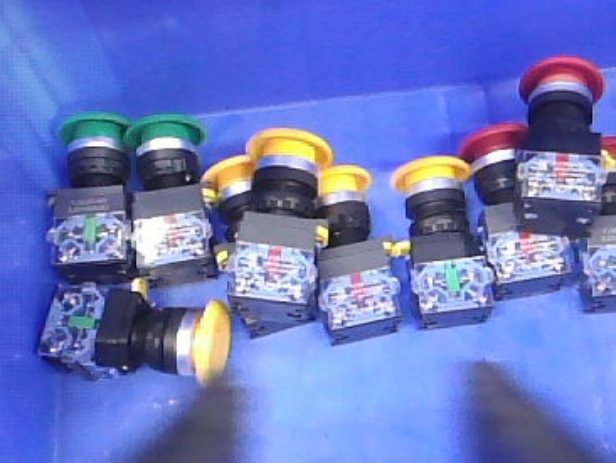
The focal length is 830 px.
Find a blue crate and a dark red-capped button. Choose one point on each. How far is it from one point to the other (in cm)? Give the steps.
Blue crate: at (367, 5), depth ≈ 37.0 cm
Dark red-capped button: at (509, 133), depth ≈ 38.5 cm
Offset across the image ≈ 8.6 cm
Depth offset = 38.5 - 37.0 = 1.5 cm
Distance = √(offset across the image² + depth offset²) = √(8.6² + 1.5²) = 8.7 cm
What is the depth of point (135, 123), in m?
0.389
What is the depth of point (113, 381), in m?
0.368
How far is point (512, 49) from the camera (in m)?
0.413
